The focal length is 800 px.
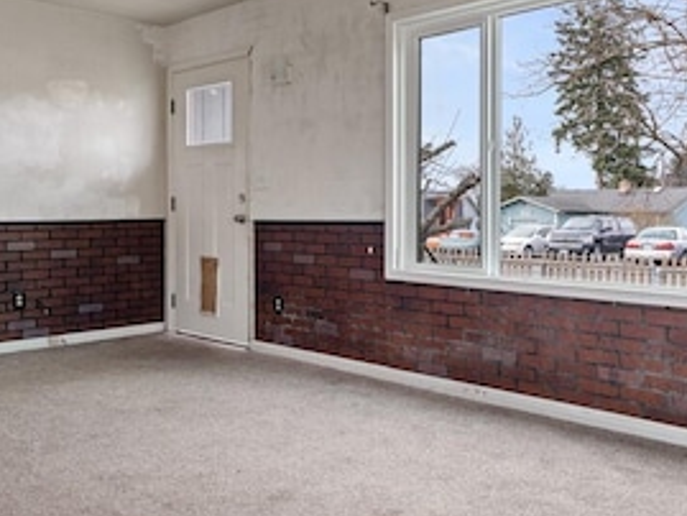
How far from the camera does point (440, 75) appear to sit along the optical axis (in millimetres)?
4560

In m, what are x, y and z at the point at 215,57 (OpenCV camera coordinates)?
(-0.96, -1.51, 5.94)

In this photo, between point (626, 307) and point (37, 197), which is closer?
point (626, 307)

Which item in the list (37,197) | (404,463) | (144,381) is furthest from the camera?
(37,197)

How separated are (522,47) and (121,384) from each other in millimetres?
2914

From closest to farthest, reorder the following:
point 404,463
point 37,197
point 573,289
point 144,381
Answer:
point 404,463 → point 573,289 → point 144,381 → point 37,197

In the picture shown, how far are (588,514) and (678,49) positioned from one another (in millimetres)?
2087

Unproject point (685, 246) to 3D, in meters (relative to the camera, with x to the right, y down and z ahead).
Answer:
(1.49, -0.06, 3.55)

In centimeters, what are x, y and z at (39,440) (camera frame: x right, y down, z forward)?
(-133, 80, 352)

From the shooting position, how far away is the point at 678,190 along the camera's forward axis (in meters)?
3.57

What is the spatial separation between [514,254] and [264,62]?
7.88ft

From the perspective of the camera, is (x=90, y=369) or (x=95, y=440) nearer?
(x=95, y=440)

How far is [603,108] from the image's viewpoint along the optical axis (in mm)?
3828

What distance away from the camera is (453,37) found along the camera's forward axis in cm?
447

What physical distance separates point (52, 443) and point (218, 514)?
1.16 m

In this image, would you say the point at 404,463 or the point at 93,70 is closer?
the point at 404,463

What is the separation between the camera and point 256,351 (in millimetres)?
5684

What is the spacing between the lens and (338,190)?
507 centimetres

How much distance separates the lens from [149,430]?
370 cm

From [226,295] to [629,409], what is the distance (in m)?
3.17

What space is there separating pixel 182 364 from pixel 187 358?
184 mm

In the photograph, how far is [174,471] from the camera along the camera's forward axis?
123 inches

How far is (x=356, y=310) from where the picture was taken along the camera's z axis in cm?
497
